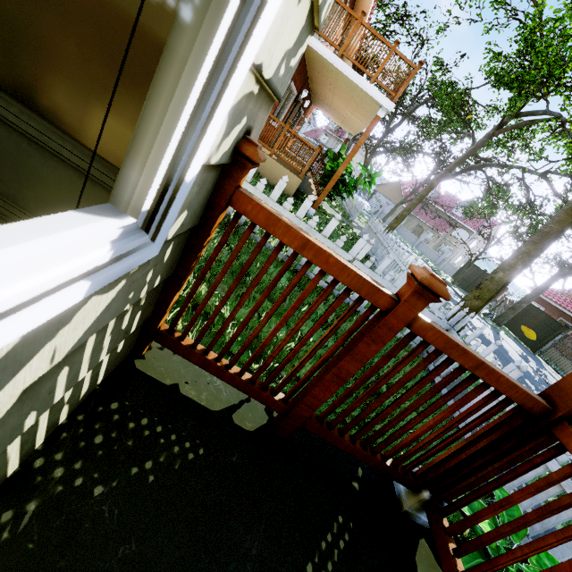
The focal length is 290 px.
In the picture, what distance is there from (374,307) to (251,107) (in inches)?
33.0

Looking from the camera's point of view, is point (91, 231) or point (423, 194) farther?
point (423, 194)

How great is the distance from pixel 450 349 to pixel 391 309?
0.31m

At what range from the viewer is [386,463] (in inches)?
60.2

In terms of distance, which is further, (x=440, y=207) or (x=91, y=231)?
(x=440, y=207)

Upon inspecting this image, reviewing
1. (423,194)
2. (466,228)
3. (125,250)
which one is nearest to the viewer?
(125,250)

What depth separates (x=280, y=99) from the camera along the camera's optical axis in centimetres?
106

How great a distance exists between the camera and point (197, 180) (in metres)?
0.82

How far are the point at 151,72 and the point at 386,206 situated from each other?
43860 millimetres

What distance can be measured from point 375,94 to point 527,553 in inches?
365

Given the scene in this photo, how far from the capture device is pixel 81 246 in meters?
0.53

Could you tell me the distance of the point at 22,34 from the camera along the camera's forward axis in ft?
3.30

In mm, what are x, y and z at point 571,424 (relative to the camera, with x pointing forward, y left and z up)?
(1246, -1244, -606)

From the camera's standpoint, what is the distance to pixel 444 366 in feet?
4.11

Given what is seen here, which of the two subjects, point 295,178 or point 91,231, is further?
point 295,178

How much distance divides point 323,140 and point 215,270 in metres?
59.6

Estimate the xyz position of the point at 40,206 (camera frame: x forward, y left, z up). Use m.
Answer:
(1.25, 1.07, 0.35)

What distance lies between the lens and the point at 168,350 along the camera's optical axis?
1499 millimetres

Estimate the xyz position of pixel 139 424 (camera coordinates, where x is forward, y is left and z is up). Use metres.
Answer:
(1.15, 0.59, -0.55)

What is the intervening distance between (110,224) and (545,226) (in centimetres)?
967

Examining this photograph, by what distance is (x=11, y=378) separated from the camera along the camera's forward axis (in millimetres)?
524

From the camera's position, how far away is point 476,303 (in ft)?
26.5

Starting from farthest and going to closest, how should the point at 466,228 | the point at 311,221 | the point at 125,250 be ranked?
1. the point at 466,228
2. the point at 311,221
3. the point at 125,250
